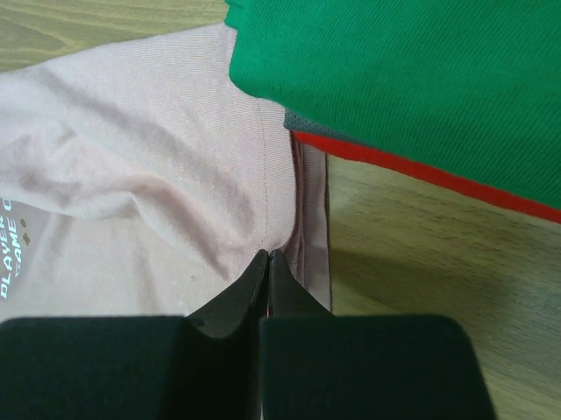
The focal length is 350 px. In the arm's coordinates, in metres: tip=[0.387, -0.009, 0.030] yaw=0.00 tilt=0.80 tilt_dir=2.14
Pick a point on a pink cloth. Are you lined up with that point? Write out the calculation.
Pink cloth: at (149, 177)
Where the gripper would land, going straight down: (278, 251)
Error right in the image ≈ -0.081 m
Error up in the image ≈ 0.030 m
Image right, in the arm's axes = (cos(yaw), sin(yaw)) = (cos(0.00), sin(0.00)) = (1.000, 0.000)
Image up, in the arm's axes = (-sin(yaw), cos(yaw)) = (0.000, 1.000)
Move = error right * image right + error up * image up = -0.081 * (1.000, 0.000) + 0.030 * (0.000, 1.000) = (-0.081, 0.030) m
Target = tip + move = (0.387, -0.009) + (-0.081, 0.030) = (0.306, 0.021) m
Length of the move = sqrt((-0.081)^2 + 0.030^2) = 0.086 m
Lined up (within 0.02 m)? 0.086 >= 0.02, so no
